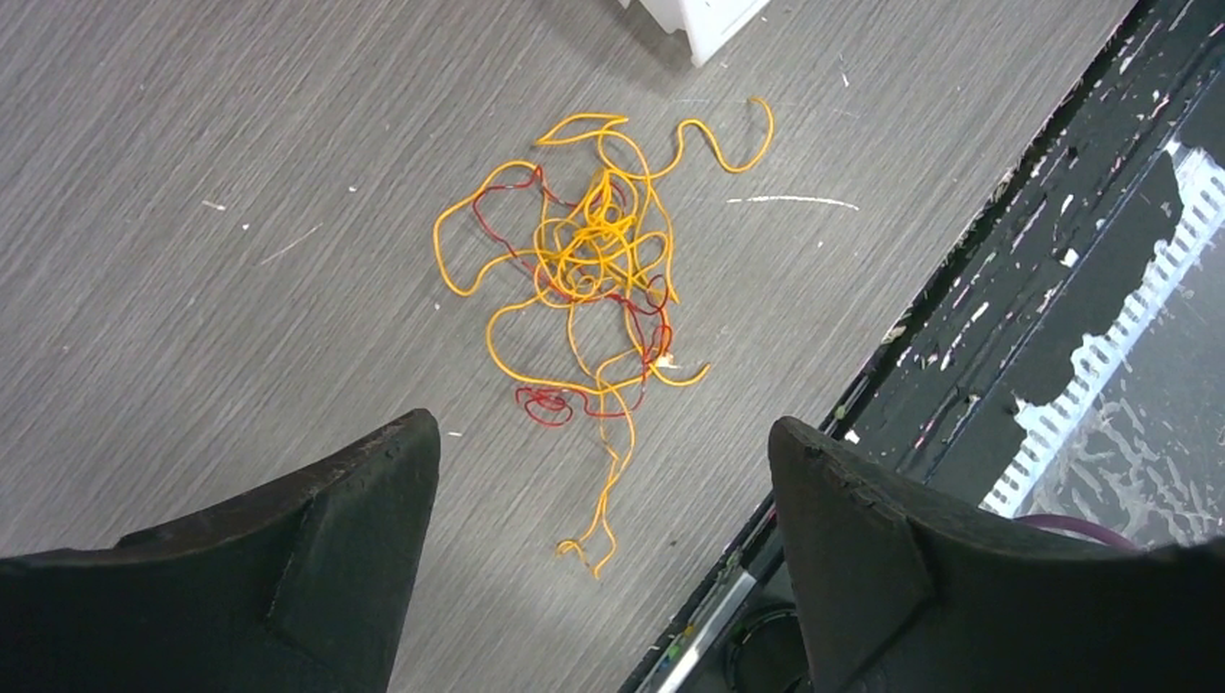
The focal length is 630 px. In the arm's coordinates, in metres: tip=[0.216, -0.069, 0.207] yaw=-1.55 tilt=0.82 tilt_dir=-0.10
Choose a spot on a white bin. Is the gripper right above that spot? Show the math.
White bin: pixel (708, 36)
Going straight down, the gripper lands at: (561, 362)
Gap right in the picture ≈ 0.069 m
Gap up in the picture ≈ 0.161 m
Picture right, in the arm's axes = (cos(yaw), sin(yaw)) = (cos(-1.55), sin(-1.55)) = (0.021, -1.000)
Picture up, in the arm's axes = (-sin(yaw), cos(yaw)) = (1.000, 0.021)
Move = gap right × picture right + gap up × picture up = 0.069 × (0.021, -1.000) + 0.161 × (1.000, 0.021) = (0.162, -0.066) m
Target = tip + move = (0.216, -0.069) + (0.162, -0.066) = (0.378, -0.135) m
Length of the move = √(0.162² + (-0.066)²) = 0.175 m
Lined up (within 0.02 m)? 0.175 ≥ 0.02, so no
